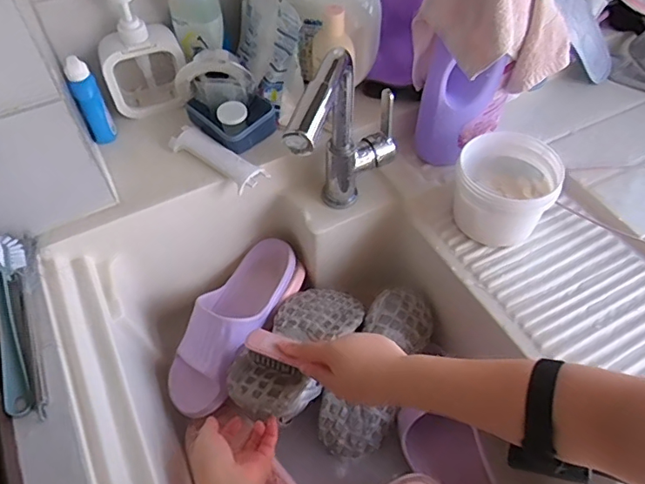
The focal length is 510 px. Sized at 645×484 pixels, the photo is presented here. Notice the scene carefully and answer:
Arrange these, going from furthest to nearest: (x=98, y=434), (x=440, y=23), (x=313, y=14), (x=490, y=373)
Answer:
(x=313, y=14)
(x=440, y=23)
(x=98, y=434)
(x=490, y=373)

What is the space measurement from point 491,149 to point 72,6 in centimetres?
57.5

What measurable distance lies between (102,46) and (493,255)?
0.587 meters

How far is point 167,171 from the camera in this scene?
681 millimetres

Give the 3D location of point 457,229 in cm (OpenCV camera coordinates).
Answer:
(18.6, -1.7, 70.3)

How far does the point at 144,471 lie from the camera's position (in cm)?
50.3

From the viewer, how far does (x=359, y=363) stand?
1.719ft

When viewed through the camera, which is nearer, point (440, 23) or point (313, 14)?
point (440, 23)

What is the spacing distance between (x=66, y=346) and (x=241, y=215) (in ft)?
0.928

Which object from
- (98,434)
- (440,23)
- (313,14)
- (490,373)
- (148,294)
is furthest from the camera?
(148,294)

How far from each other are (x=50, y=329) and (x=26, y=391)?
0.070m

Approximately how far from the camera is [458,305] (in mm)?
689

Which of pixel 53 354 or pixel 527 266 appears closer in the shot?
pixel 53 354

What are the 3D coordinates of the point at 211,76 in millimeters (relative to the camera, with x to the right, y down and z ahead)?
(-150, -223, 687)

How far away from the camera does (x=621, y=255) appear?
669 millimetres

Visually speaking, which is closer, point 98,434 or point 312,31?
point 98,434

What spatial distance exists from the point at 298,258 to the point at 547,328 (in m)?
0.357

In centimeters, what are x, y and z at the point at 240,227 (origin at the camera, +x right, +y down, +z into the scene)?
(-12.0, -2.1, 74.6)

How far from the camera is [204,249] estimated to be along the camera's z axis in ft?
2.433

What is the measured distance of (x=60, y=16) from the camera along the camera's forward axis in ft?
2.114

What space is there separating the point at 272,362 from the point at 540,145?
438 mm

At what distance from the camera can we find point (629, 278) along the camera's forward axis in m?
0.648

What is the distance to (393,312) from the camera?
2.345 ft
